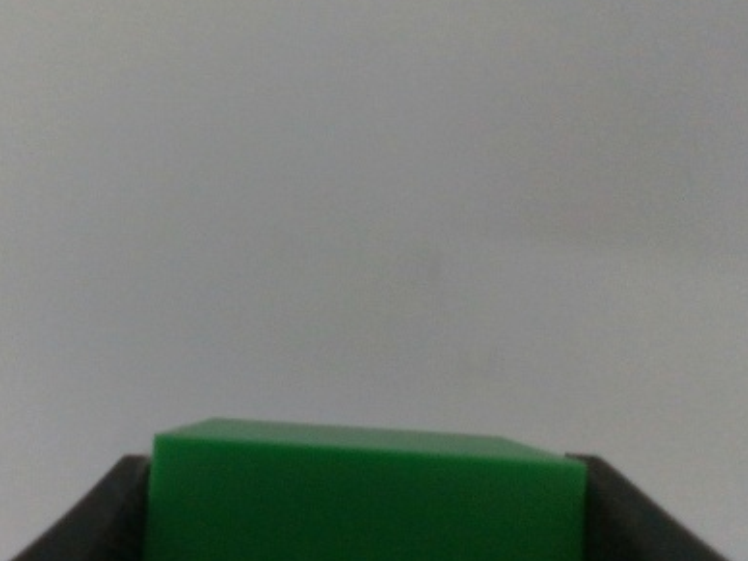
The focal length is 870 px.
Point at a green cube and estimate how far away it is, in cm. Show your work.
Location: (332, 529)
Endpoints: (147, 526), (581, 526)
Span in the image = 581 - 147 = 434 px
Physical span ≈ 5.1 cm
Depth = focal length · physical span / span in the image = 870 · 5.1 / 434 = 10.2 cm
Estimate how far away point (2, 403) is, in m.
0.28
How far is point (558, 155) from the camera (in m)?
0.31
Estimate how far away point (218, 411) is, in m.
0.29
